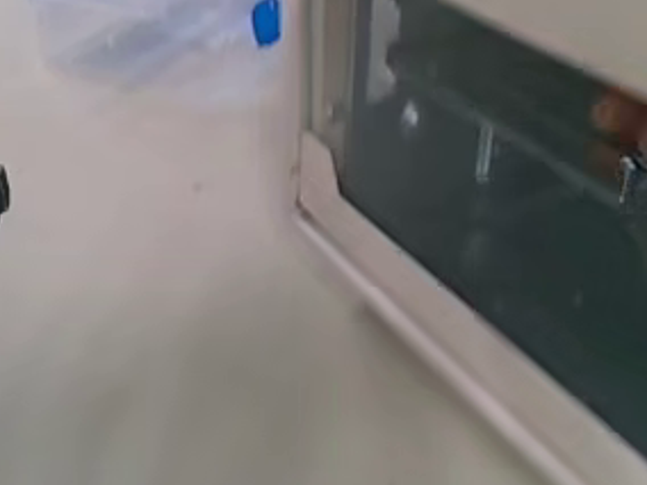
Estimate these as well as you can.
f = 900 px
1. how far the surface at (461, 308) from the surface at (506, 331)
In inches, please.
0.6 inches
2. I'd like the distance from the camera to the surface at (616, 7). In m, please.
0.135 metres
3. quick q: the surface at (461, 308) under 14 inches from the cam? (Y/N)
Y
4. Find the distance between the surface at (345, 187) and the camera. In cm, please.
28.9 centimetres
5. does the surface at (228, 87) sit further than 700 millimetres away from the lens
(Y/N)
N
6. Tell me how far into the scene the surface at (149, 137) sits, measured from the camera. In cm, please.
44.5 centimetres
